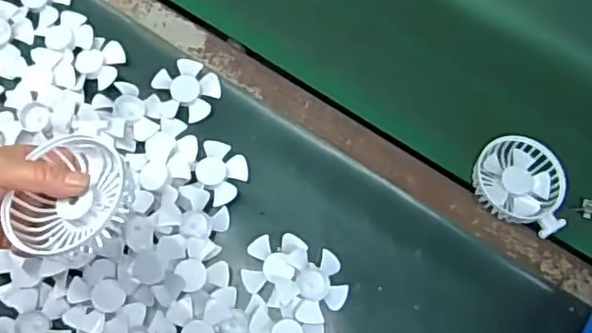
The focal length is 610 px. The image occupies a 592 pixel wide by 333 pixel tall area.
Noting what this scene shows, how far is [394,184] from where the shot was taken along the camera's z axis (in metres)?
0.661

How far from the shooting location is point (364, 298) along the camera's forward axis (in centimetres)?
63.0

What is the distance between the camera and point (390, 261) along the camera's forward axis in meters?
0.635

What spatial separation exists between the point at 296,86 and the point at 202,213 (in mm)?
186

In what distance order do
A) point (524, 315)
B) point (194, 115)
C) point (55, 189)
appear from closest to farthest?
point (55, 189) → point (524, 315) → point (194, 115)

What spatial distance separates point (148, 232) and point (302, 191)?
0.539 ft

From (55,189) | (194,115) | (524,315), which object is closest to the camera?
(55,189)

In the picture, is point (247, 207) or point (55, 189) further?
point (247, 207)

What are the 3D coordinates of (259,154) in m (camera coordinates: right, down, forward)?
(-0.040, -0.013, 0.664)

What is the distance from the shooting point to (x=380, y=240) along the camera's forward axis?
63.8cm

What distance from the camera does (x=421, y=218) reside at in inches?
25.18

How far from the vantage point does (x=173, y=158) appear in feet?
2.113

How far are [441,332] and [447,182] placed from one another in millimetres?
160

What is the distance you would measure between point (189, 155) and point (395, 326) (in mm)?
282

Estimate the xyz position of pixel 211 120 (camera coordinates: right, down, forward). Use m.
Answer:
(-0.094, -0.051, 0.675)

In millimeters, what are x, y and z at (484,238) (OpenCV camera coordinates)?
(202, 77, 651)

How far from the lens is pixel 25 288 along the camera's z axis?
61.3 cm

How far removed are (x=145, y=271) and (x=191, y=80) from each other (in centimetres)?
22.1

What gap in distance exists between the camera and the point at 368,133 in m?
0.691

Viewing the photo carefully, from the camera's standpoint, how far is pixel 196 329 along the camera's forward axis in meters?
0.585

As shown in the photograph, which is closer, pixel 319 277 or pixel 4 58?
pixel 319 277

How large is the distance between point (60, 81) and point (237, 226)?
0.837 feet

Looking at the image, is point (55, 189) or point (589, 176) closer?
point (55, 189)
